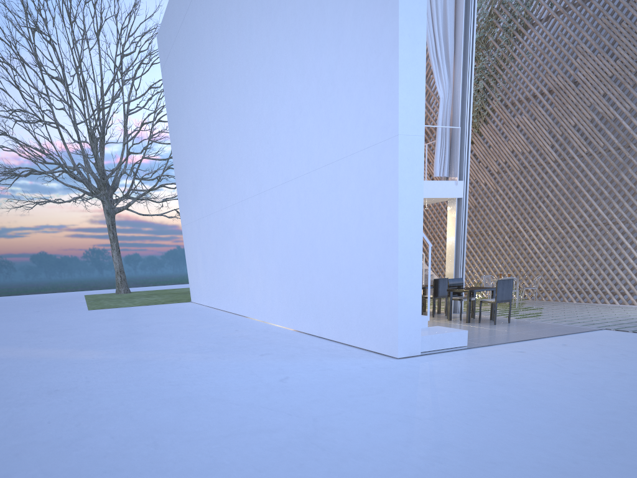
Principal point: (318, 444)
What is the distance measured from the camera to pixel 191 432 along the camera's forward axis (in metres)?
2.29

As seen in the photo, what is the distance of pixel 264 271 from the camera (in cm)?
586

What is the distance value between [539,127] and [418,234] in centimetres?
451

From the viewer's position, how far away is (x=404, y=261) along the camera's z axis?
3417mm

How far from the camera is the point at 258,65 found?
4935 mm

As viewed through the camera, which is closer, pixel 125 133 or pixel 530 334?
pixel 530 334

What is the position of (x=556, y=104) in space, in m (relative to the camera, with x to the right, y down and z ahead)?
(2.87, -4.10, 6.18)

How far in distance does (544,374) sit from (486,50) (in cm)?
627

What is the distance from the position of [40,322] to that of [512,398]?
298 inches

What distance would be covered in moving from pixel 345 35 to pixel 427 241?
146 cm

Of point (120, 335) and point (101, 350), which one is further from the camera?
point (120, 335)

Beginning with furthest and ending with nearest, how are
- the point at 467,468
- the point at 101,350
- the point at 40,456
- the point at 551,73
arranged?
the point at 551,73 > the point at 101,350 > the point at 40,456 > the point at 467,468

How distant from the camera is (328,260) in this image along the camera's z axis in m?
4.34

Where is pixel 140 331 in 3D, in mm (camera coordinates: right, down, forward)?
(-2090, -1330, 6001)

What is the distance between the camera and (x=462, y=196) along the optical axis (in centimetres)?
556

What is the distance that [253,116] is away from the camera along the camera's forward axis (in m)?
5.30

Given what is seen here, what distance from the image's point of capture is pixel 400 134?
3.15 meters

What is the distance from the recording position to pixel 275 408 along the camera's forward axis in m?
2.59

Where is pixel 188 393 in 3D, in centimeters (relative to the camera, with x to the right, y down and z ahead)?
(-76, -30, 299)

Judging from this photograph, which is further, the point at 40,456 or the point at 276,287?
the point at 276,287

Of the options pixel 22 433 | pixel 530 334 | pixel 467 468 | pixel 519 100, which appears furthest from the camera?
pixel 519 100

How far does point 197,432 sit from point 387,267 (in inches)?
78.2

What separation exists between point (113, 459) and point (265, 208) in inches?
169
